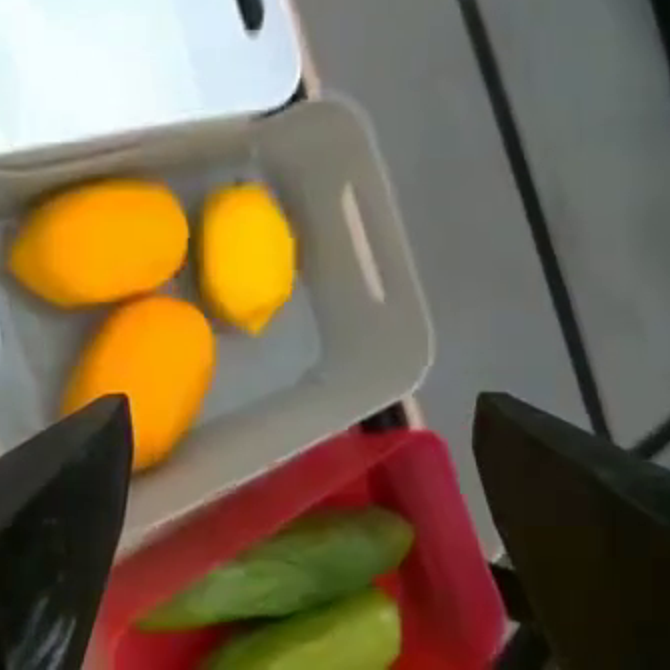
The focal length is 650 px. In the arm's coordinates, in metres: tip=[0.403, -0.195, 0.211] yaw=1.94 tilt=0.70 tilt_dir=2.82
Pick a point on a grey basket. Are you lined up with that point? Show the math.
Grey basket: at (385, 331)
Where the gripper would land, going straight down: (43, 420)
Error right in the image ≈ 0.151 m
Error up in the image ≈ 0.046 m
Image right, in the arm's axes = (cos(yaw), sin(yaw)) = (cos(1.94), sin(1.94)) = (-0.361, 0.933)
Image up, in the arm's axes = (-sin(yaw), cos(yaw)) = (-0.933, -0.361)
Move = error right × image right + error up × image up = 0.151 × (-0.361, 0.933) + 0.046 × (-0.933, -0.361) = (-0.097, 0.124) m
New position = tip + move = (0.403, -0.195) + (-0.097, 0.124) = (0.306, -0.071) m
Length of the move = √((-0.097)² + 0.124²) = 0.157 m
Lined up (within 0.02 m)? 0.157 ≥ 0.02, so no
